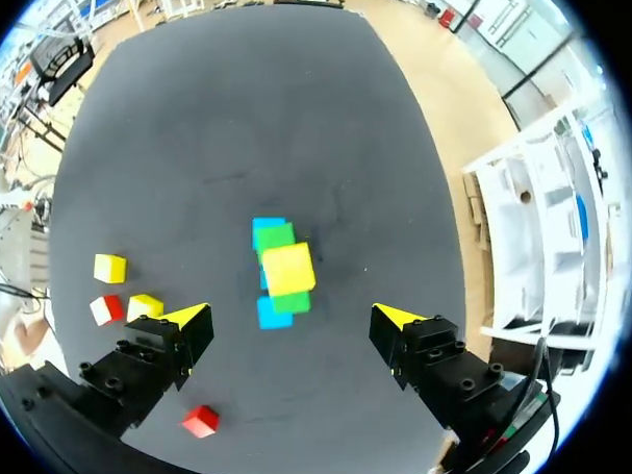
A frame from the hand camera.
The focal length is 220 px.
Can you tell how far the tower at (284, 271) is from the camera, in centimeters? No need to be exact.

About 14 centimeters

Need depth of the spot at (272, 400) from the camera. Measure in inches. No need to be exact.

About 8 inches

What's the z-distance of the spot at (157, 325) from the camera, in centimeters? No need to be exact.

About 6 centimeters

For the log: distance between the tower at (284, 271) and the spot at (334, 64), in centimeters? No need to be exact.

About 34 centimeters

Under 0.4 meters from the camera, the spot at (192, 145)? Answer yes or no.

Yes

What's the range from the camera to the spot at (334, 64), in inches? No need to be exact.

About 11 inches

